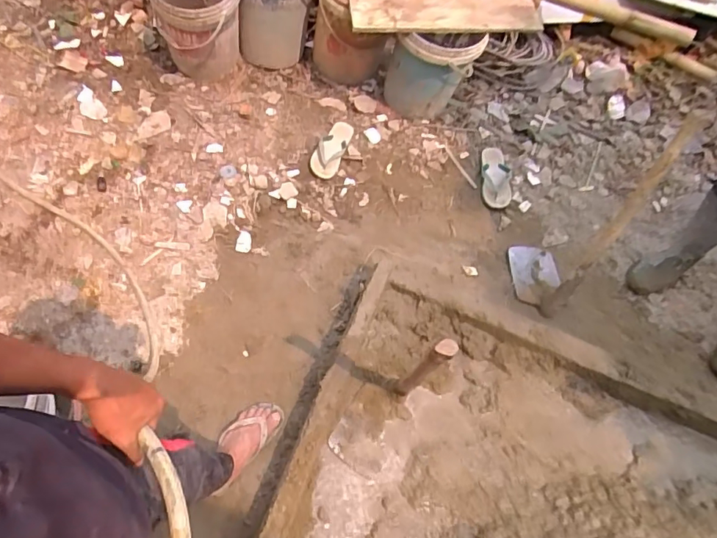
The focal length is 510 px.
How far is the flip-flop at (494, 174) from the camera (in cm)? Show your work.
Edge pixels: (495, 147), (496, 209)
Actual size ≈ 22.3 cm
Size in pixels = √((496 - 495)² + (209 - 147)²) = 62 px
Depth = focal length · actual size / size in pixels = 510 · 22.3 / 62 = 183.4 cm
